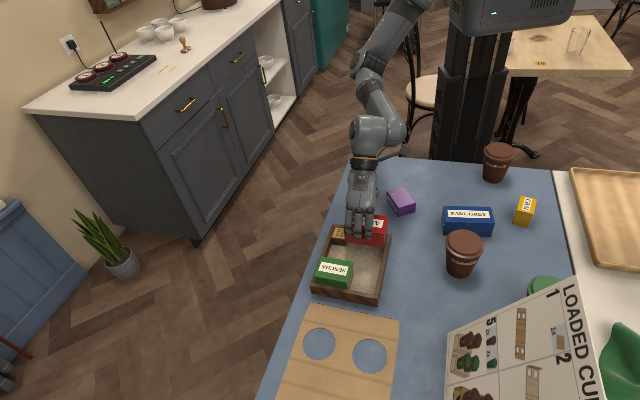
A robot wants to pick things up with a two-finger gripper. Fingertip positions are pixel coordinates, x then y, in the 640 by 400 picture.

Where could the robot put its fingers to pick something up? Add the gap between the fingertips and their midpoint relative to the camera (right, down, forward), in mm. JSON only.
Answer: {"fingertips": [[511, 209], [536, 215]], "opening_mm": 58, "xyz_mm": [534, 33, 941]}

